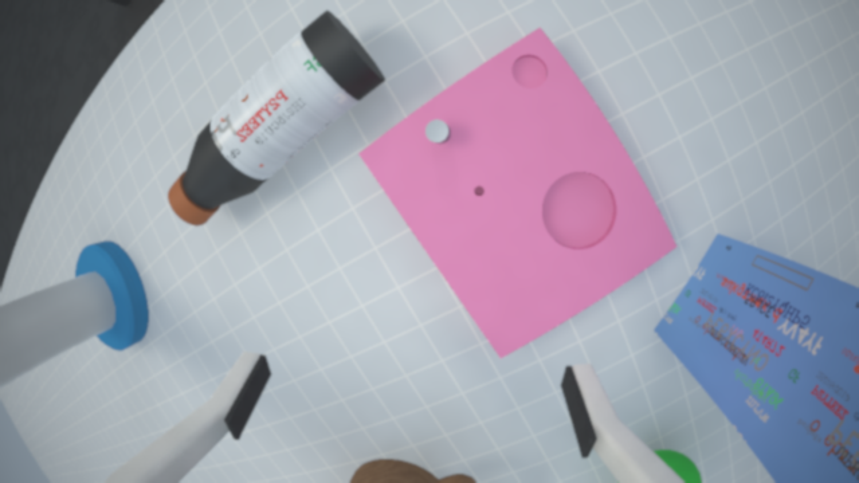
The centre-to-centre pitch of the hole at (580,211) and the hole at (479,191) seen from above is 45 millimeters.
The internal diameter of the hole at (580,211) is 35 millimeters.
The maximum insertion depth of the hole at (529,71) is 3 millimeters.
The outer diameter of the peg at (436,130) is 9 millimeters.
